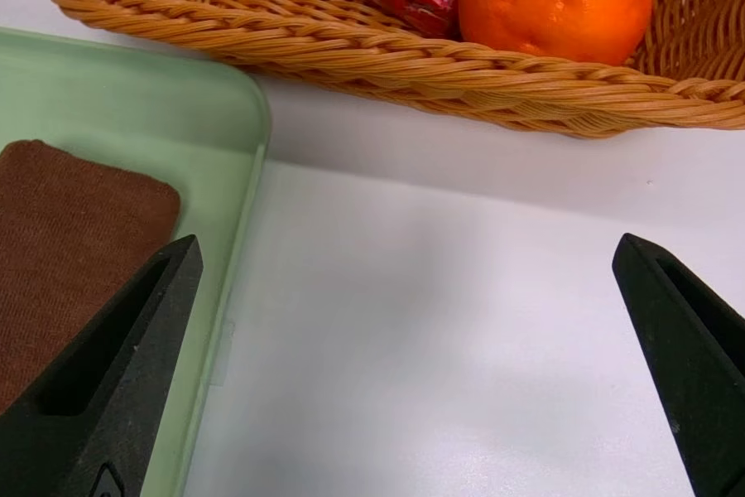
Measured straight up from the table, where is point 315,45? 8.8 centimeters
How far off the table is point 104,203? 5.1 centimeters
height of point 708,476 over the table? 17.0 centimeters
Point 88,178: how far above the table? 5.6 centimeters
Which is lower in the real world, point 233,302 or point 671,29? Point 233,302
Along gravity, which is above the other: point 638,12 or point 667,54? Point 638,12
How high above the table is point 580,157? 0.0 centimeters
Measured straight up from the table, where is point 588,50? 7.2 centimeters
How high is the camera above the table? 25.9 centimeters
